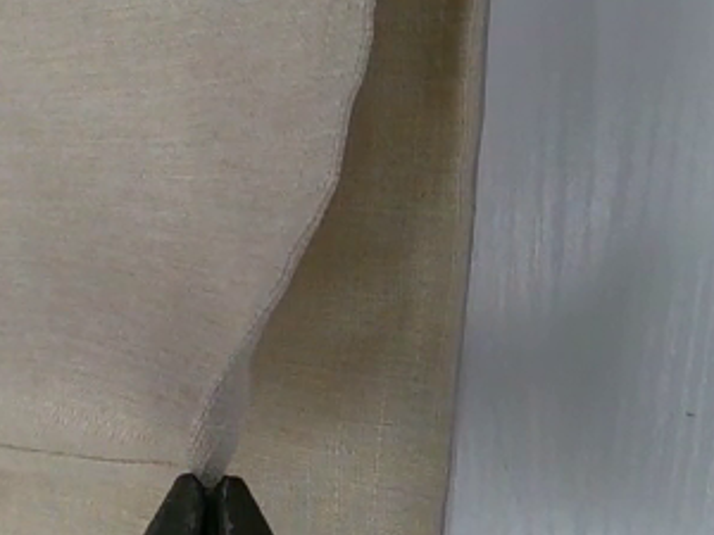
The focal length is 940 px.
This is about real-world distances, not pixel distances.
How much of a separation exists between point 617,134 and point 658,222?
1.7 centimetres

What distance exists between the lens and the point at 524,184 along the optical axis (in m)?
0.183

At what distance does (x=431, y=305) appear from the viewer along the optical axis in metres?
0.191

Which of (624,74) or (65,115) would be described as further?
(65,115)

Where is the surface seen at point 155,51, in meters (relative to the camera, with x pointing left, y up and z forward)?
(0.045, 0.048, 0.212)

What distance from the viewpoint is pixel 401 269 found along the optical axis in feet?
0.633

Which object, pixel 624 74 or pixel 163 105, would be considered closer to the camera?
pixel 624 74

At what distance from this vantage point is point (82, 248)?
220 mm

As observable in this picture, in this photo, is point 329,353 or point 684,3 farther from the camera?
point 329,353

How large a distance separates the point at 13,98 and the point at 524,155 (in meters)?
0.125

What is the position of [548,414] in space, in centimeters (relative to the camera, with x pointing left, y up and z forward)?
(-3.7, -2.9, 18.5)

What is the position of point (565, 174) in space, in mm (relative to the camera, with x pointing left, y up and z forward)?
(-37, 16, 181)

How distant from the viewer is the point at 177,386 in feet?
0.702

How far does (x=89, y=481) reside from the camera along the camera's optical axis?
226mm

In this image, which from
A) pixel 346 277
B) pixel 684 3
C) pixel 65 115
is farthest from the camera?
pixel 65 115

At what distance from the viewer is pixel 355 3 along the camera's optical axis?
0.192 m

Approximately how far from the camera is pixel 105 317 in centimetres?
21.9

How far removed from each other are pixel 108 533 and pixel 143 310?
60mm

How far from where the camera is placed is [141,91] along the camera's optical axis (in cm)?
21.4

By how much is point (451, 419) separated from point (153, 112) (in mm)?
95

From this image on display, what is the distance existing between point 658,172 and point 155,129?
0.106m

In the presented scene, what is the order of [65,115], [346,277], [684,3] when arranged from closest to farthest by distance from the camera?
[684,3]
[346,277]
[65,115]

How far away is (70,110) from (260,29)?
53 millimetres
